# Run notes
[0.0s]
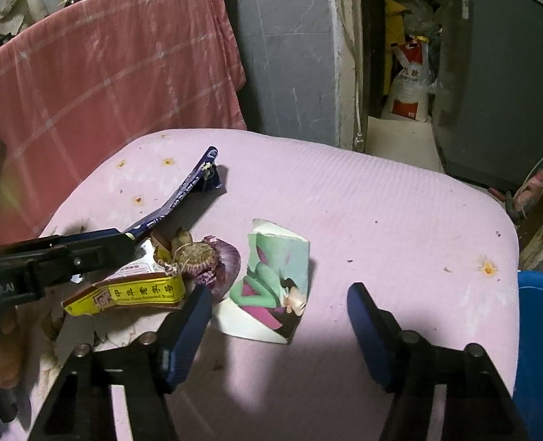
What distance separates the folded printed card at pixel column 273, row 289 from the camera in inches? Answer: ~4.5 inches.
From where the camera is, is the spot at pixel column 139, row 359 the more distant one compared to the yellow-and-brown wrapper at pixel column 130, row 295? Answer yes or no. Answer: No.
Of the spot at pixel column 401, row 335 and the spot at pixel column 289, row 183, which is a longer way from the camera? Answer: The spot at pixel column 289, row 183.
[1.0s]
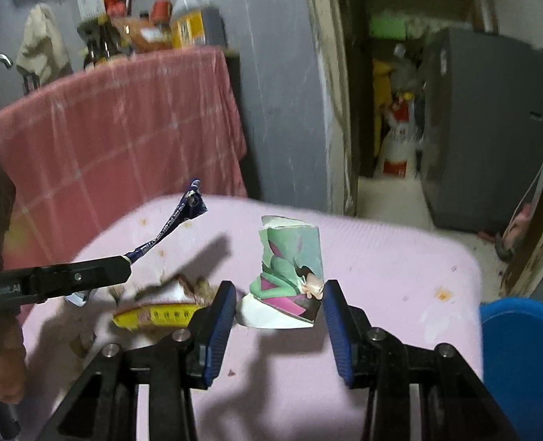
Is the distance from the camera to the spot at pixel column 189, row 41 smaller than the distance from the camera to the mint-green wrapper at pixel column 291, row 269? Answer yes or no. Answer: No.
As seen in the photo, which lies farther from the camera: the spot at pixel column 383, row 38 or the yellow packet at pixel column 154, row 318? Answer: The spot at pixel column 383, row 38.
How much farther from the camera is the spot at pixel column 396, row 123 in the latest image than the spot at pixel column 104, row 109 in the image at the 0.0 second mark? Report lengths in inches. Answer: 36.7 inches.
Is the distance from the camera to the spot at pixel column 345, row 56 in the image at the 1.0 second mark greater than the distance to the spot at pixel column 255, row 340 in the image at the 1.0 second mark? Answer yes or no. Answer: Yes.
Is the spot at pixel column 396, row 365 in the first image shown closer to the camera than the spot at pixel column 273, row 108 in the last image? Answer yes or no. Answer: Yes.
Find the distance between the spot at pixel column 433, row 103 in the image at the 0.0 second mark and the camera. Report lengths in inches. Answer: ~40.6 inches.
